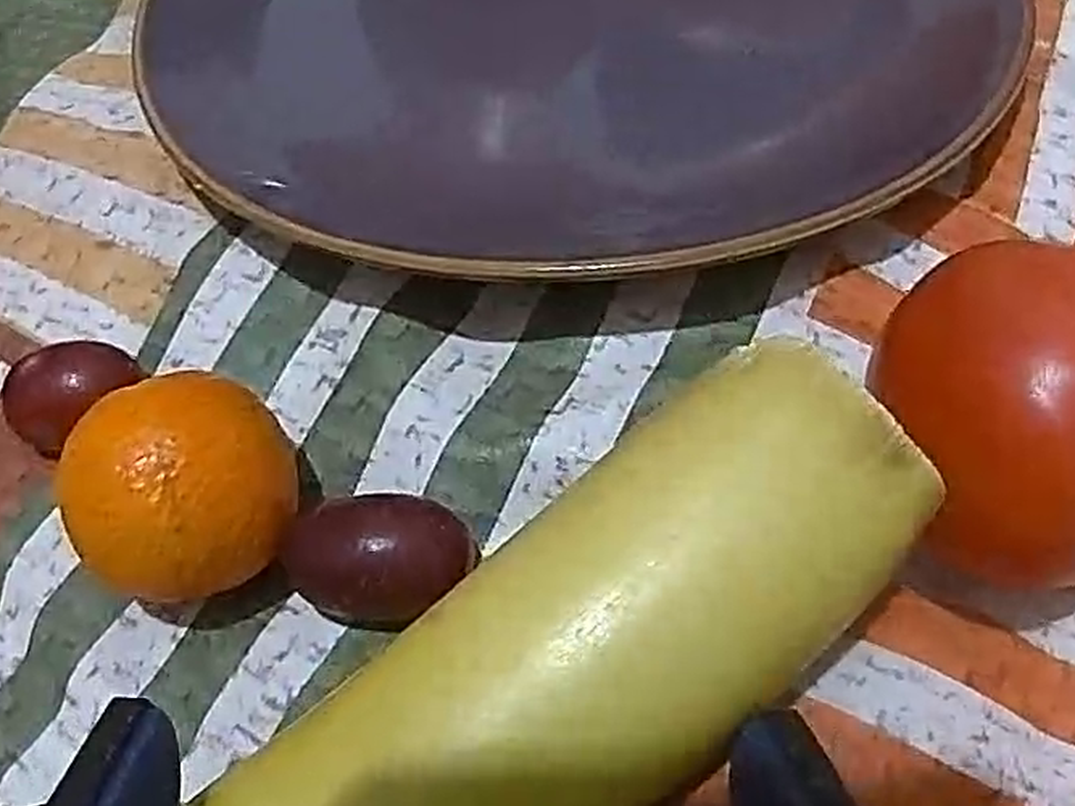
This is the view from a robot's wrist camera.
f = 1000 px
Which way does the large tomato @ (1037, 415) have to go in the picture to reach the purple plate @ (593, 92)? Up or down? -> up
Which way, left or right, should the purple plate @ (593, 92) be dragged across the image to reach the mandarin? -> left
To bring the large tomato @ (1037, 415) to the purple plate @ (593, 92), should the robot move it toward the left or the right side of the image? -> left
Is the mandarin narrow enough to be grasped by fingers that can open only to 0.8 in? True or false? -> false
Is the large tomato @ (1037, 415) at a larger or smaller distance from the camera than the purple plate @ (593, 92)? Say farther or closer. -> closer
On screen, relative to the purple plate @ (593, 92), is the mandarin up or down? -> down
